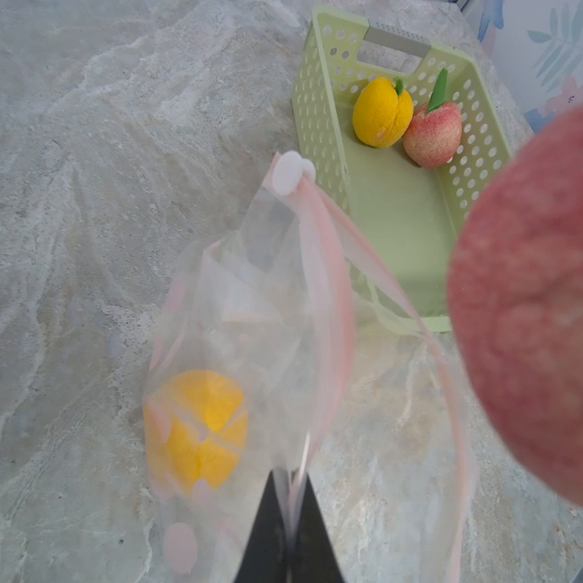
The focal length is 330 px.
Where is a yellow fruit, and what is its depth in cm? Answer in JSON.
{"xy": [382, 116], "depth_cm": 35.3}
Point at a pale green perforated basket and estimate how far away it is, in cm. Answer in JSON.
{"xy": [408, 205], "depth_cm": 38.4}
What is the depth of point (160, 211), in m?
0.278
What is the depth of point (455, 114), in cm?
36.4
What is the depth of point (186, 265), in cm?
27.0
